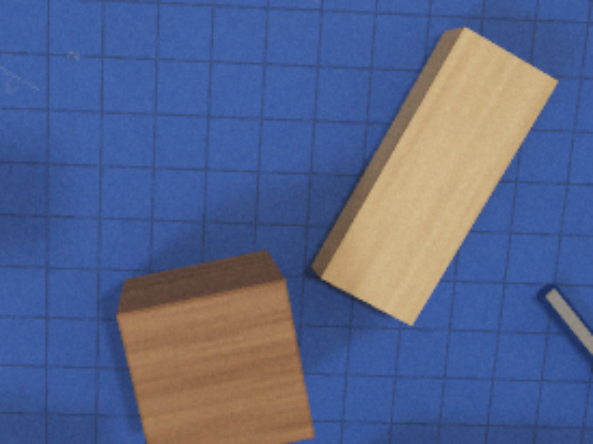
What's the depth to the cube at [214, 361]? -> About 22.8 centimetres
what is distance of the block at [432, 173] to the camera -> About 25.8 centimetres
Quick one: depth of point [505, 16]? -> About 27.3 centimetres
Between point [83, 216] and the block at [432, 173], how far is it? -> About 10.6 centimetres
